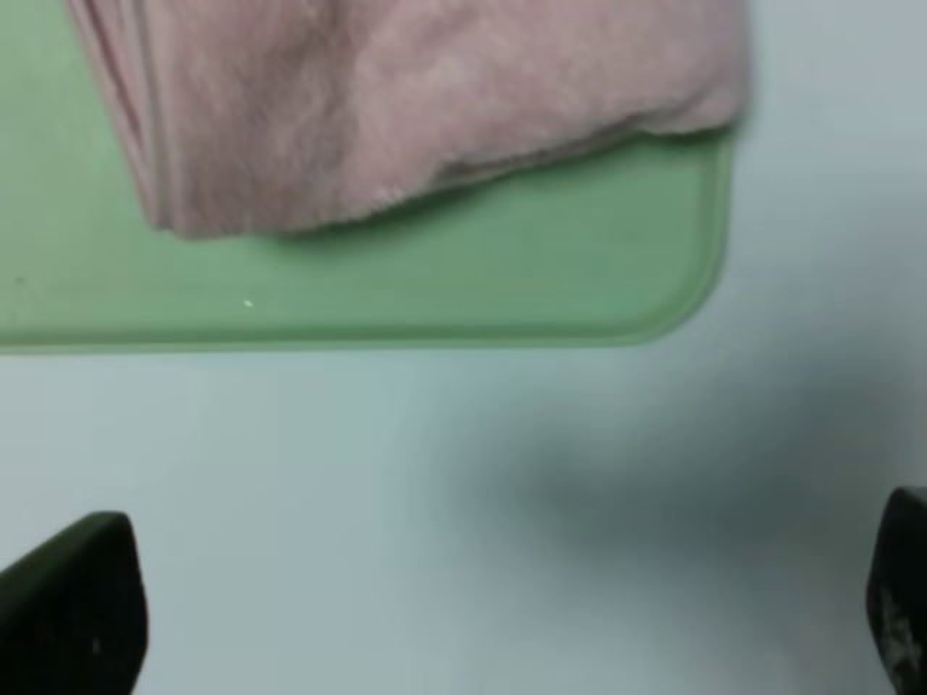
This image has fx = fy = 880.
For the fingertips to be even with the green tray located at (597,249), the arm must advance 16 centimetres.
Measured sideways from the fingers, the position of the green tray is 4 centimetres to the right.
